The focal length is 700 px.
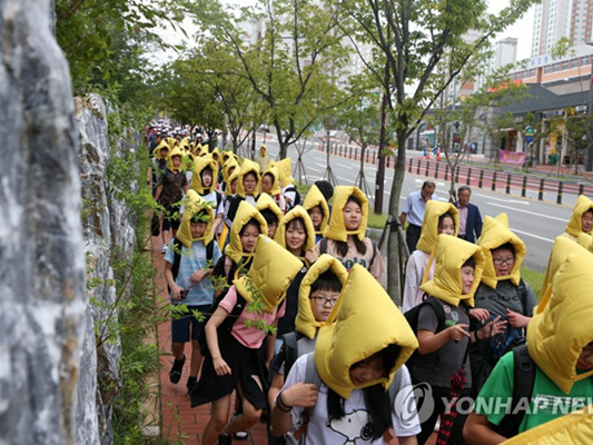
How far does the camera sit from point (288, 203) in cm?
963

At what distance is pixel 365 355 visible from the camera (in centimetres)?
262

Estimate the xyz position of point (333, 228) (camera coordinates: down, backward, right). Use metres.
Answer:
(0.05, -5.89, 0.31)

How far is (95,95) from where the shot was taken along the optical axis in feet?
19.1

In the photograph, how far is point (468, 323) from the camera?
430 cm

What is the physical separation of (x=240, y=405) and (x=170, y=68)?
1394 centimetres

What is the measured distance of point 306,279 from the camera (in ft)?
12.4

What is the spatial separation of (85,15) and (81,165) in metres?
1.28

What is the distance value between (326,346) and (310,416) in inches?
12.3

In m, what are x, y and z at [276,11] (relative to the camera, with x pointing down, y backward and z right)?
(-4.46, -14.82, -0.42)

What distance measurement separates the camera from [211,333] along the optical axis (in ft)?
13.6

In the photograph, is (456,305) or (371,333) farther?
(456,305)

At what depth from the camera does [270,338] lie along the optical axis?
4490mm

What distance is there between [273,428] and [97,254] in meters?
1.58

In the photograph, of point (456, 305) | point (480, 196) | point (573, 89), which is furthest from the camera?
point (573, 89)

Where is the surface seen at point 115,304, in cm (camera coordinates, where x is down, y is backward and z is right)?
(44, -379, -98)

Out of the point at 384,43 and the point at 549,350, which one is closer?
the point at 549,350

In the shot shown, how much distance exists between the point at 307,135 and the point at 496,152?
26.2 meters

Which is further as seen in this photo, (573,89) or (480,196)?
(573,89)

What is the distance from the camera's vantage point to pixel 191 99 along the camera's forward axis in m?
23.5

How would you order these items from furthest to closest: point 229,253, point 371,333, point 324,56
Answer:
point 324,56
point 229,253
point 371,333

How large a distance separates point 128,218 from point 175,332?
13.7ft

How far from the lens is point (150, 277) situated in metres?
8.26
